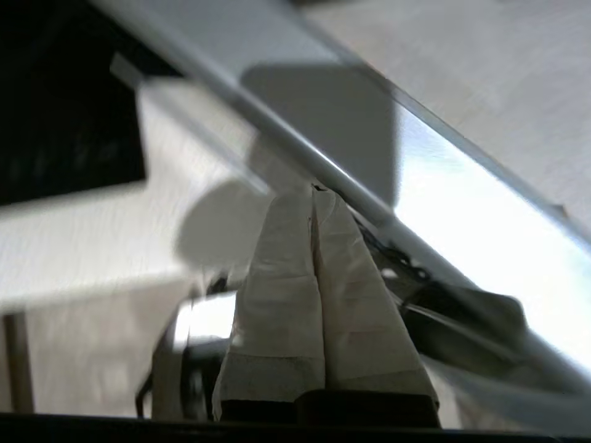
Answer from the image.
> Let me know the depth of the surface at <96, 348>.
It's roughly 47.5 inches from the lens.
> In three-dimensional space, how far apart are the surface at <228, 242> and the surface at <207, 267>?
~1.3 inches
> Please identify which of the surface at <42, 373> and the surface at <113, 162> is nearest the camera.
The surface at <113, 162>, I think.
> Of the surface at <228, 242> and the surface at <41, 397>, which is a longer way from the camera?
That would be the surface at <41, 397>.
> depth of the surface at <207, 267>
14.8 inches or so.
